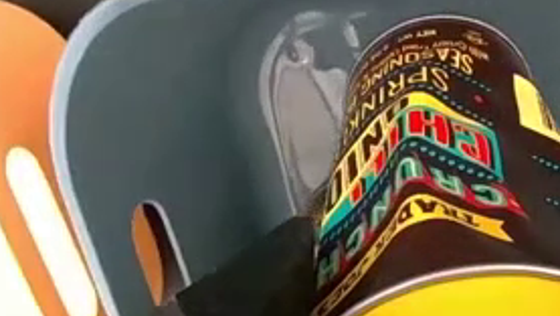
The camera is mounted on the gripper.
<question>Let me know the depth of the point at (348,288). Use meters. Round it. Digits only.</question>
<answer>0.08</answer>
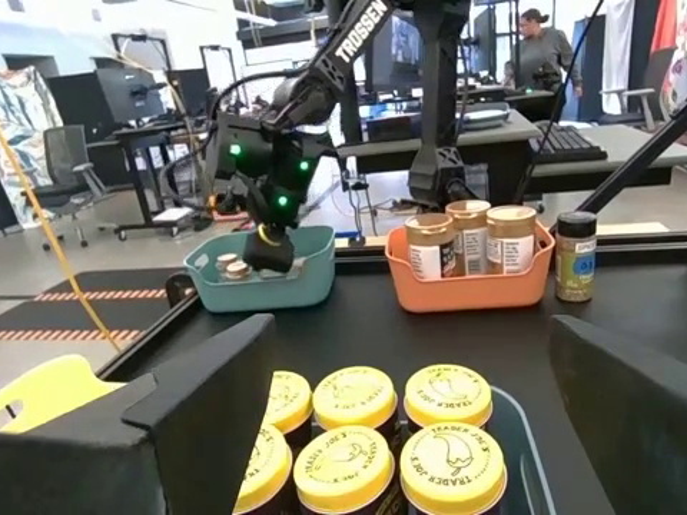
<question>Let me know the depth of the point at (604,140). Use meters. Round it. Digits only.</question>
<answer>1.13</answer>
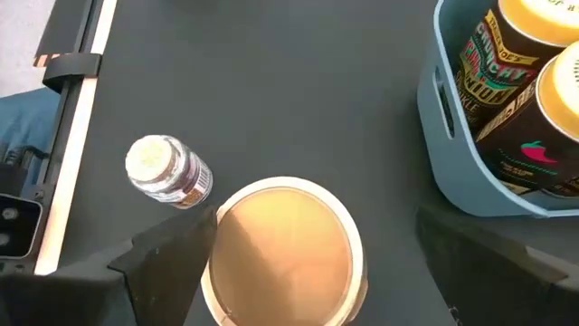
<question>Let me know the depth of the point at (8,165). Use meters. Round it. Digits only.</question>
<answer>0.22</answer>
